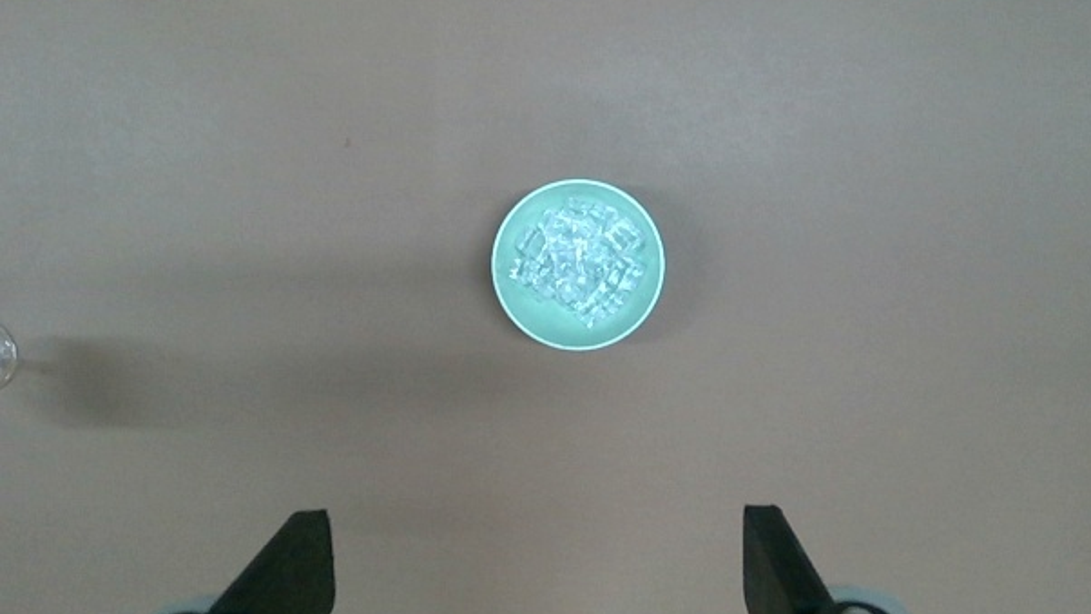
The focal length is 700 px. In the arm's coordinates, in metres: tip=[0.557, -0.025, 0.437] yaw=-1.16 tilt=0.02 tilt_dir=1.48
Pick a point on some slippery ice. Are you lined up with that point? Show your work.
Slippery ice: at (575, 259)
Where the gripper would land: (573, 283)
Offset right in the image ≈ 0.002 m
Offset up in the image ≈ 0.020 m
Image right, in the arm's axes = (cos(yaw), sin(yaw)) = (cos(-1.16), sin(-1.16)) = (0.399, -0.917)
Image up, in the arm's axes = (-sin(yaw), cos(yaw)) = (0.917, 0.399)
Move = offset right * image right + offset up * image up = 0.002 * (0.399, -0.917) + 0.020 * (0.917, 0.399) = (0.019, 0.006) m
New position = tip + move = (0.557, -0.025) + (0.019, 0.006) = (0.576, -0.019) m
Length of the move = sqrt(0.019^2 + 0.006^2) = 0.01992 m
Lined up (within 0.02 m)? 0.01992 < 0.02, so yes
